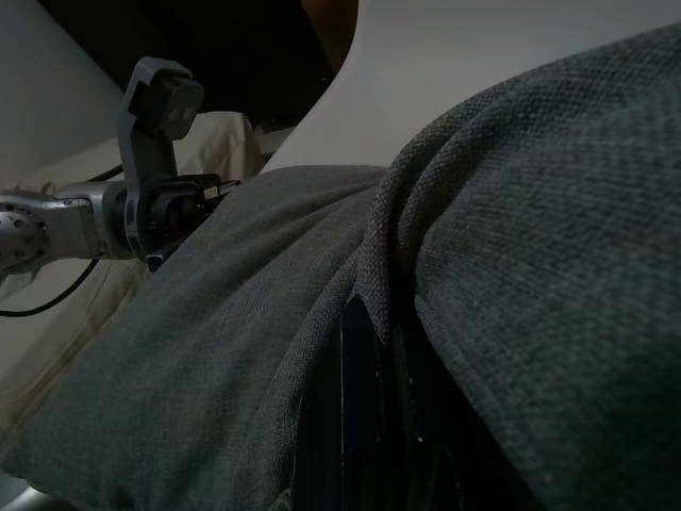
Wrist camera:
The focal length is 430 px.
Input: what depth is pixel (254,349) at
No need to be exact.
Output: approx. 121 mm
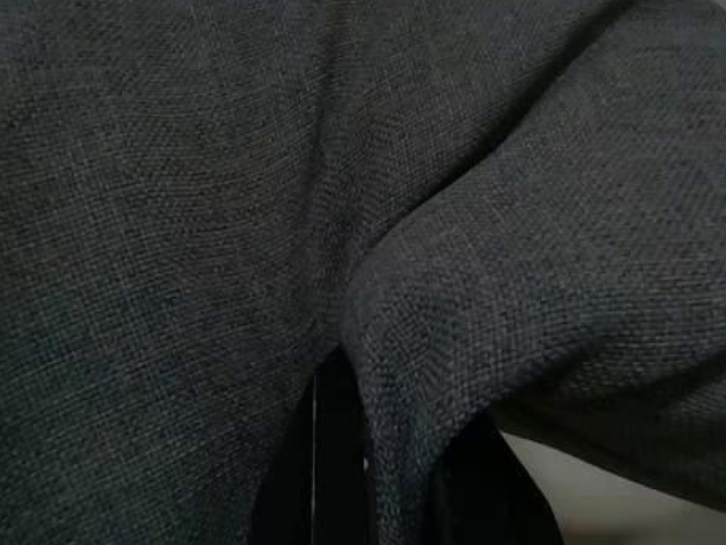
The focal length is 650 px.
Input: what depth is pixel (545,331) at
No need to be exact.
Output: approx. 76 mm
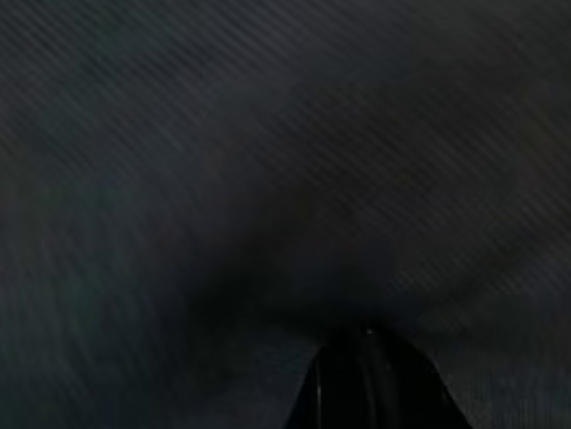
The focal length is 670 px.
Input: what depth is pixel (487,260) at
No need to be exact.
Output: approx. 82 mm
